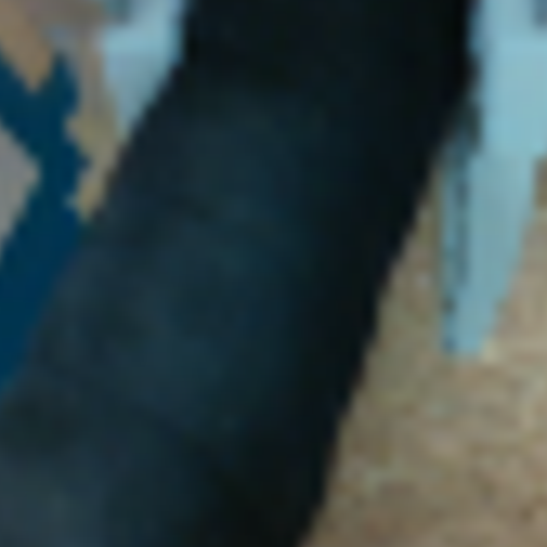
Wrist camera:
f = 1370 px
Query: Please tell me the depth of the spot at (x=240, y=175) as seen from the camera. Report lengths in centimeters. Digits only.
Result: 13.9
Query: please estimate depth for the spot at (x=306, y=58)
Report lengths in centimeters. Digits only.
Result: 14.5
Query: How far does the spot at (x=306, y=188) lie from the point of view of this shot? Report lengths in centimeters. Digits only.
Result: 13.9
